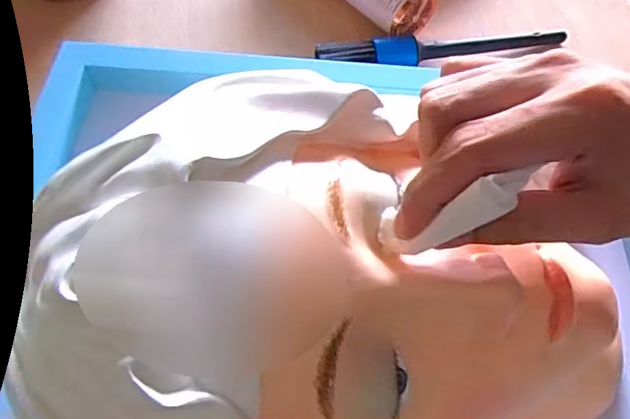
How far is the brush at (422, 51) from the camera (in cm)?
44.3
